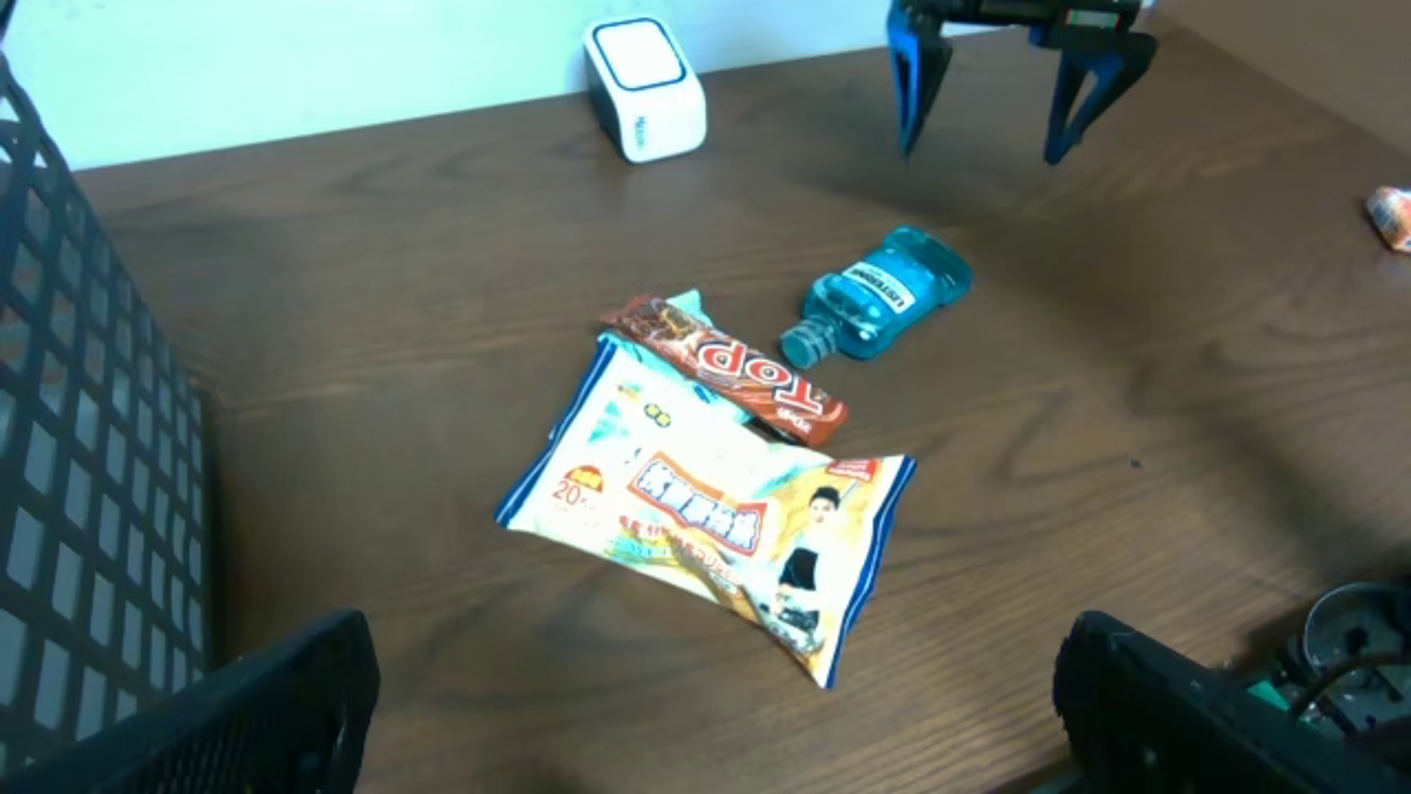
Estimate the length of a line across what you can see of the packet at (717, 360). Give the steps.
Real size ~ 16.8 cm
Endpoints: (626, 307), (835, 430)
Apparent size = sqrt((835 - 626)**2 + (430 - 307)**2) = 243 px
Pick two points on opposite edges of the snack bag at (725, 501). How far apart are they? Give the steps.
Real size ~ 20.6 cm
Endpoints: (562, 420), (874, 576)
Apparent size = sqrt((874 - 562)**2 + (576 - 420)**2) = 349 px
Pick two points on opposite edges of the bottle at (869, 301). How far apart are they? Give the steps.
Real size ~ 6.3 cm
Endpoints: (849, 270), (894, 337)
Apparent size = sqrt((894 - 849)**2 + (337 - 270)**2) = 81 px
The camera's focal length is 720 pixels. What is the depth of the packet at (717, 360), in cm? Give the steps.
Distance from the camera = focal length * real size / apparent size = 720 * 16.8 / 243 = 49.8 cm
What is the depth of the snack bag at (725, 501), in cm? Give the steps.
Distance from the camera = focal length * real size / apparent size = 720 * 20.6 / 349 = 42.5 cm
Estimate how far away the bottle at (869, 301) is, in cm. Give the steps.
Distance from the camera = focal length * real size / apparent size = 720 * 6.3 / 81 = 56.0 cm
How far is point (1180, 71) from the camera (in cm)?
88.8
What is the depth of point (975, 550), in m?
0.454
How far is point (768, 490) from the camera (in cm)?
42.8
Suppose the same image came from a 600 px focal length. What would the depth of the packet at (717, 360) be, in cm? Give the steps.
Distance from the camera = focal length * real size / apparent size = 600 * 16.8 / 243 = 41.5 cm
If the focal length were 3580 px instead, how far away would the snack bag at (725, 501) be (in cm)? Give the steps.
Distance from the camera = focal length * real size / apparent size = 3580 * 20.6 / 349 = 211.3 cm
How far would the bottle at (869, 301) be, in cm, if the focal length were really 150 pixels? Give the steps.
Distance from the camera = focal length * real size / apparent size = 150 * 6.3 / 81 = 11.7 cm
